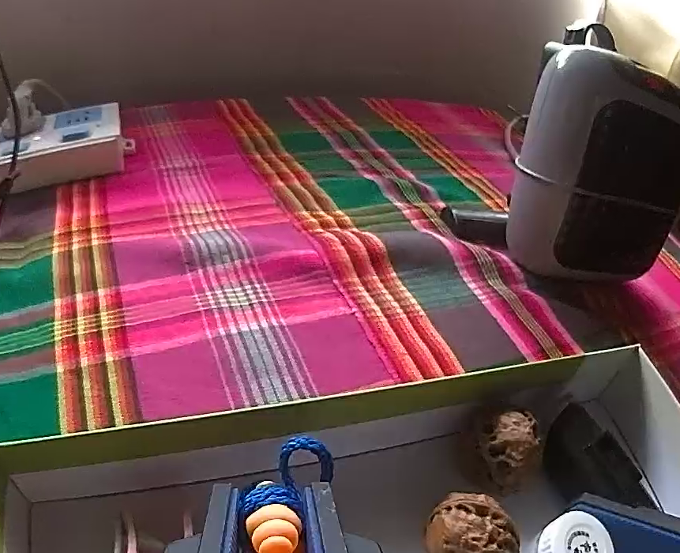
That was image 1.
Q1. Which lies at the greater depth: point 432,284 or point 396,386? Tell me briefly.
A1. Point 432,284, by depth.

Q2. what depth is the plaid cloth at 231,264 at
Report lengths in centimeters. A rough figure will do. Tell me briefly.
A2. Estimated at 22 cm.

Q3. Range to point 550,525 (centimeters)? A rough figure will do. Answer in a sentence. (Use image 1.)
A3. Point 550,525 sits about 13 cm away.

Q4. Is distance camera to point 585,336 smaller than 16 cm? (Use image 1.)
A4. No

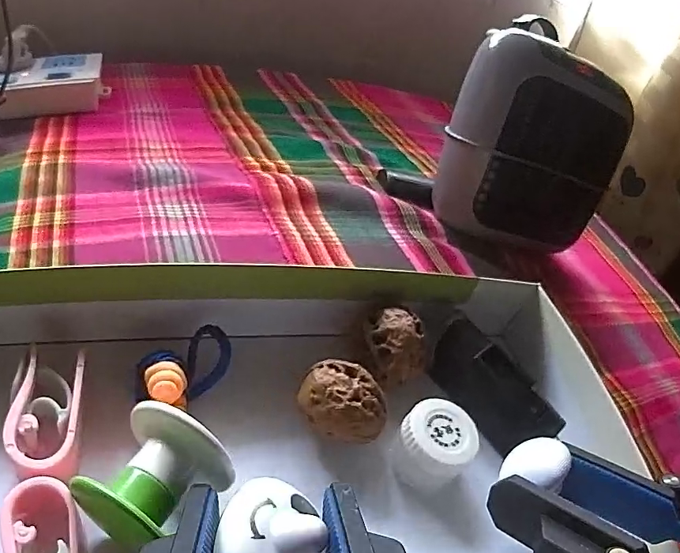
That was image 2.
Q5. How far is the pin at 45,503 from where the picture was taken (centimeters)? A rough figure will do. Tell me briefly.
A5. Roughly 10 cm from the viewpoint.

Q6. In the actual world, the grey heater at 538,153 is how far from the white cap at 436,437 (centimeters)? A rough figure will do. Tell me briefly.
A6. Straight line: 18 cm.

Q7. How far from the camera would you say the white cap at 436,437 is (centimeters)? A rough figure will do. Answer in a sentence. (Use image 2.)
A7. That's 15 cm.

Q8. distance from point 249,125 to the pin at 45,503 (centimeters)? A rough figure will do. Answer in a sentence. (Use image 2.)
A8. It comes to 29 cm.

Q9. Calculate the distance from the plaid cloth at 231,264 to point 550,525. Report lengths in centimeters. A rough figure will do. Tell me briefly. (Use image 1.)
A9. Roughly 17 cm in a straight line.

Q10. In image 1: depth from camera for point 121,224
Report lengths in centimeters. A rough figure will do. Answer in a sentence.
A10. I'd say 24 cm.

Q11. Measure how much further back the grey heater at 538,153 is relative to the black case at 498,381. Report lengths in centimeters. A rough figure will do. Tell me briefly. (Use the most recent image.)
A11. Close to 8 cm.

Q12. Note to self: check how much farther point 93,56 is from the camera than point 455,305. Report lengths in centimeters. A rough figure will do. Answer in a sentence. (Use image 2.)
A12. Point 93,56 is 12 cm farther back.

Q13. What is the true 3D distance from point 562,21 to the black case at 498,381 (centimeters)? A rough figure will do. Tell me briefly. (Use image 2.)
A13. Roughly 66 cm.

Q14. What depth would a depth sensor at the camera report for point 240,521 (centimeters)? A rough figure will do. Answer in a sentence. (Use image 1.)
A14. Its depth is about 10 cm.

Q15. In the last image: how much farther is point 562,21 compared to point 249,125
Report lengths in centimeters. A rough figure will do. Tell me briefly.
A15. By about 26 cm.

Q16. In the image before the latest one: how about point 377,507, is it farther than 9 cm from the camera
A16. Yes

